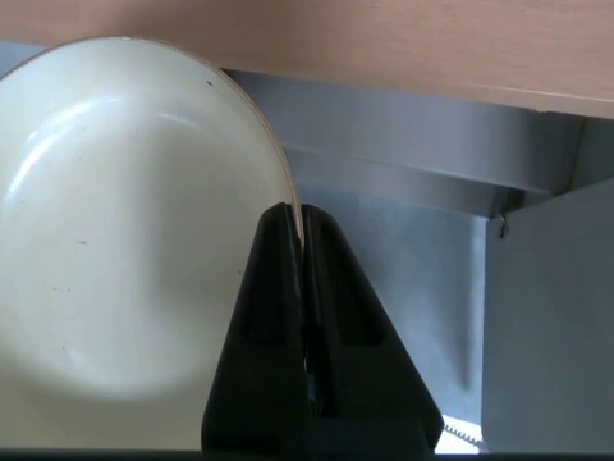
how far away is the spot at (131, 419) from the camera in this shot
Around 5.5 inches.
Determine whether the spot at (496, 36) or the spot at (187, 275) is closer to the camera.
Looks like the spot at (187, 275).
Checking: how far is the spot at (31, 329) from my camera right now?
Estimated at 5.7 inches.
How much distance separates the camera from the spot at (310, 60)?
Somewhere near 7.7 inches.
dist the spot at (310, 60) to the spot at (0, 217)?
5.8 inches or so.
